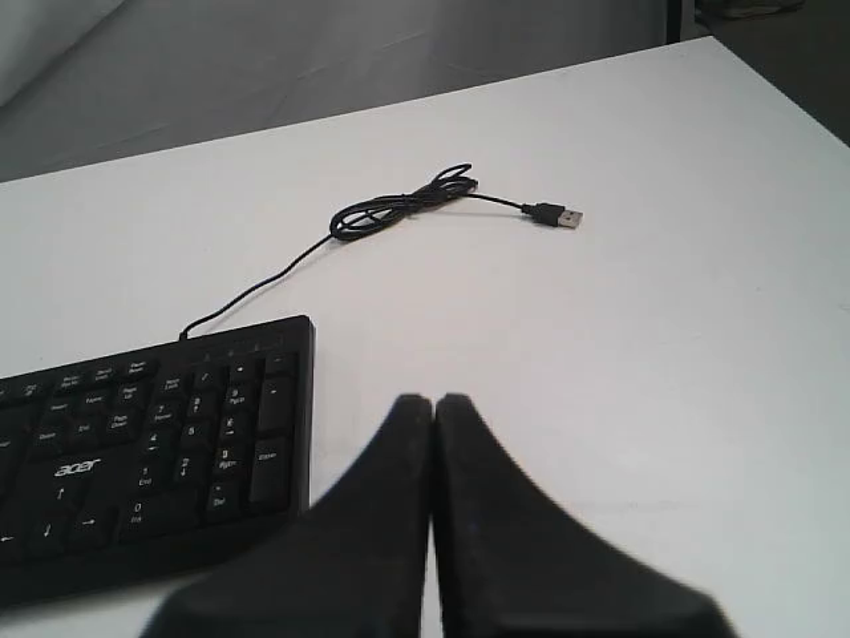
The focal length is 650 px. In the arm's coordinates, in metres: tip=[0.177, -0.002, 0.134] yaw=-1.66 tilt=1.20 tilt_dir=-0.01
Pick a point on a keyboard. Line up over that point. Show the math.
Keyboard: pixel (152, 461)
Going straight down, the gripper lands: below the picture
Offset right in the picture ≈ -0.157 m
Offset up in the picture ≈ 0.110 m
Picture right, in the arm's axes = (cos(yaw), sin(yaw)) = (cos(-1.66), sin(-1.66)) = (-0.089, -0.996)
Picture up, in the arm's axes = (-sin(yaw), cos(yaw)) = (0.996, -0.089)
Move = offset right × picture right + offset up × picture up = -0.157 × (-0.089, -0.996) + 0.110 × (0.996, -0.089) = (0.124, 0.147) m
Target = tip + move = (0.177, -0.002) + (0.124, 0.147) = (0.301, 0.145) m
Distance to move = √(0.124² + 0.147²) = 0.192 m
Lined up before the move (within 0.02 m)? 0.192 ≥ 0.02, so no
